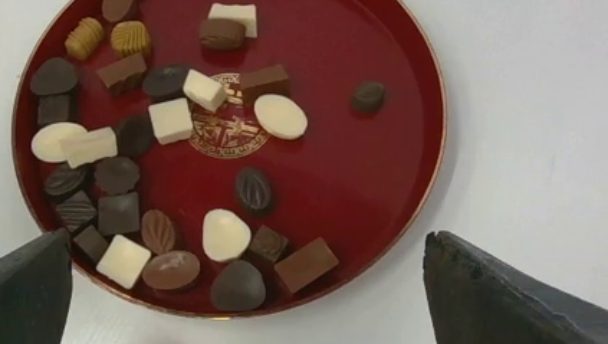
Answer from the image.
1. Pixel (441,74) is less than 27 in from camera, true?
Yes.
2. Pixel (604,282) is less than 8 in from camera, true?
No.
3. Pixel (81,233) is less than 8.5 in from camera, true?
No.
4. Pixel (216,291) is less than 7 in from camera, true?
No.
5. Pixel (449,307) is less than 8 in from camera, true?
Yes.
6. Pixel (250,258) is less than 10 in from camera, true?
No.
